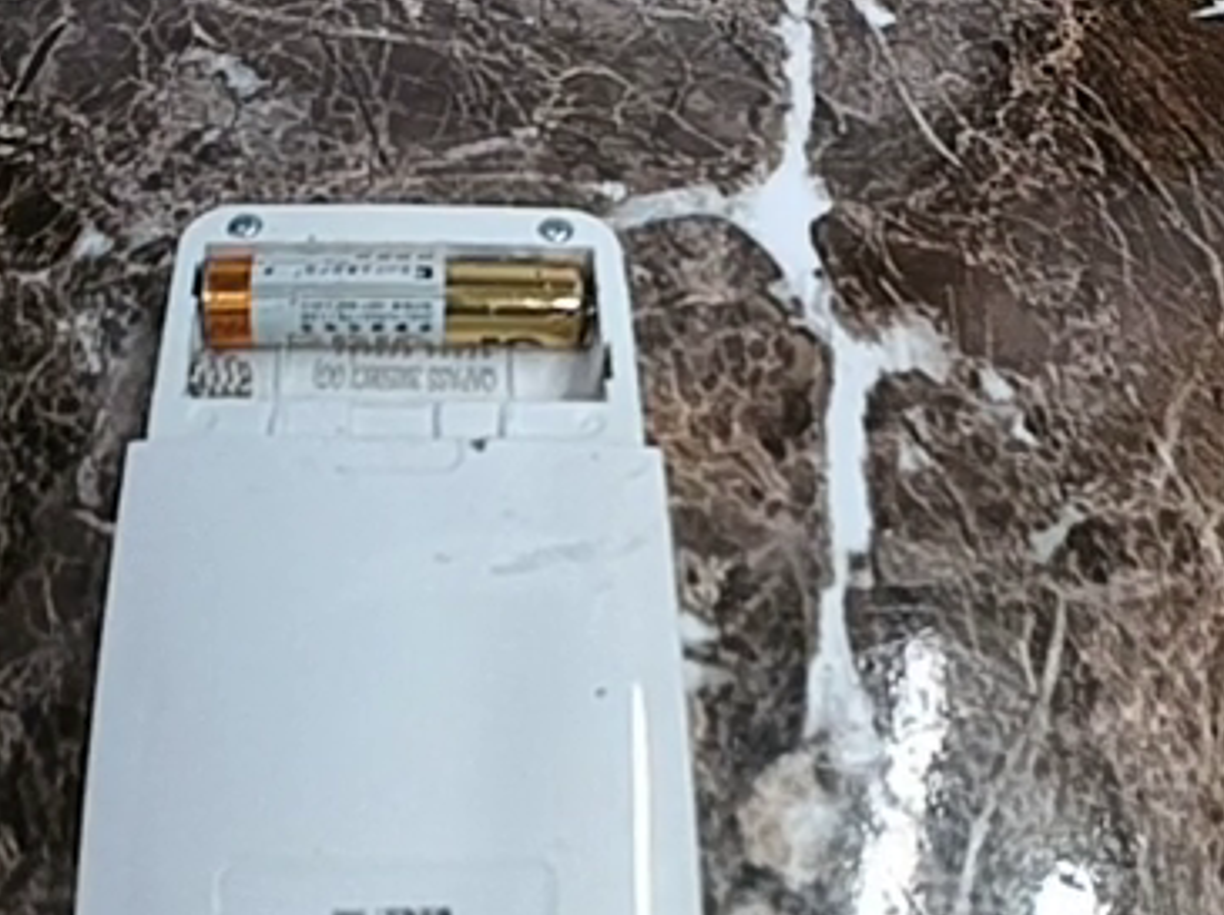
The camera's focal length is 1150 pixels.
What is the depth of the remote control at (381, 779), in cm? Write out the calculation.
Real span ≈ 5.3 cm
Edges: (88, 779), (692, 779)
Span in the image = 692 − 88 = 604 px
Distance from the camera = focal length × real span / span in the image = 1150 × 5.3 / 604 = 10.1 cm
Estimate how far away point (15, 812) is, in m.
0.112
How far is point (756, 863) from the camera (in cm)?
11.3
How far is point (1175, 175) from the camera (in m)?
0.164
